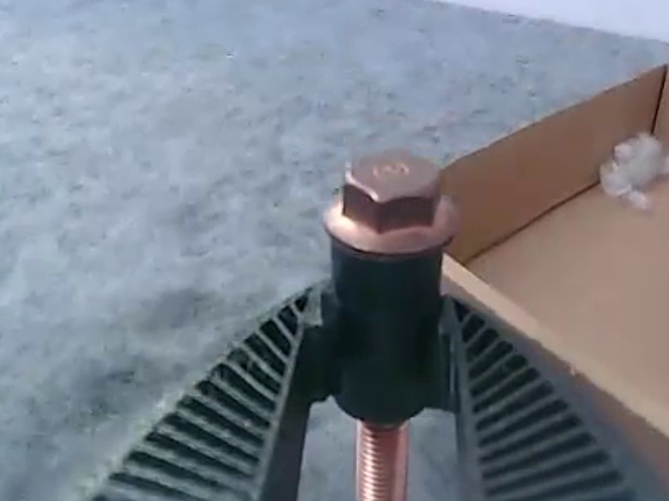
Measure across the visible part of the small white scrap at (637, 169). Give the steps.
Physical span ≈ 1.9 cm
Endpoints: (613, 152), (654, 182)
Span in pixels = √((654 - 613)² + (182 - 152)²) = 51 px
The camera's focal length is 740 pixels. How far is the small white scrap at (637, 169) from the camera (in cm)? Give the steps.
Depth = focal length · physical span / span in pixels = 740 · 1.9 / 51 = 27.6 cm
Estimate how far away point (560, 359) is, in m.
0.14
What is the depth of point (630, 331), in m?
0.21
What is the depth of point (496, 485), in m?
0.08
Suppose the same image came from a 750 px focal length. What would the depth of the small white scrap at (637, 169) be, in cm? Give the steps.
Depth = focal length · physical span / span in pixels = 750 · 1.9 / 51 = 27.9 cm
